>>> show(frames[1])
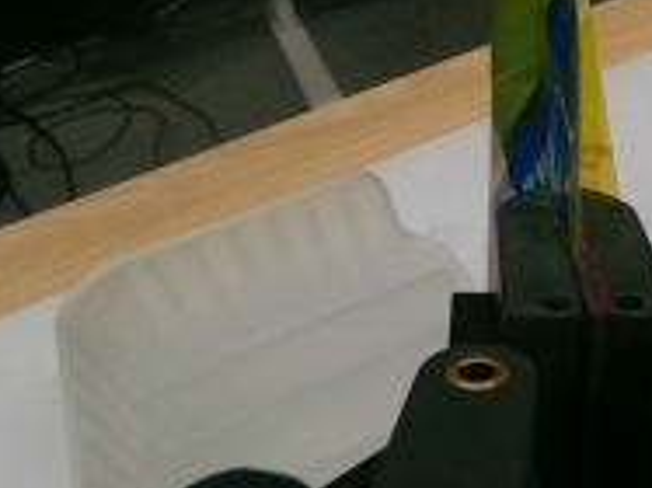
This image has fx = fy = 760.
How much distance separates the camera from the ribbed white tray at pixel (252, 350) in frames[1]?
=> ~0.288 m.
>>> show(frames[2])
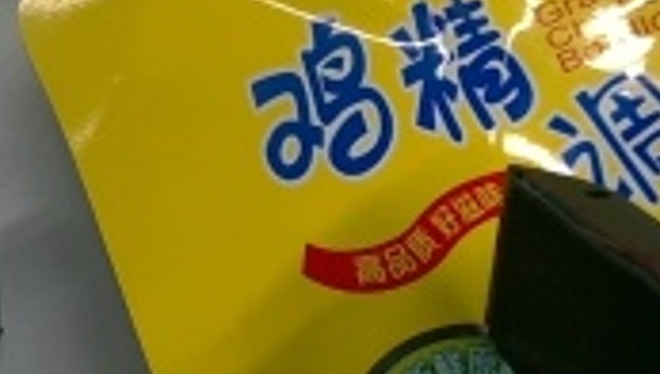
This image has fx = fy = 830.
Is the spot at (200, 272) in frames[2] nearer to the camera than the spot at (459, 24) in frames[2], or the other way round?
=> The spot at (200, 272) in frames[2].
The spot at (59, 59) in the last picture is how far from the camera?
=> ~0.098 m.
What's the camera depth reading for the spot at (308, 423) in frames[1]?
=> ~0.272 m.
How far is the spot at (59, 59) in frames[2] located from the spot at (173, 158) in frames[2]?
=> ~0.019 m.
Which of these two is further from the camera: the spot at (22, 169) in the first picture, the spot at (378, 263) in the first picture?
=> The spot at (22, 169) in the first picture.
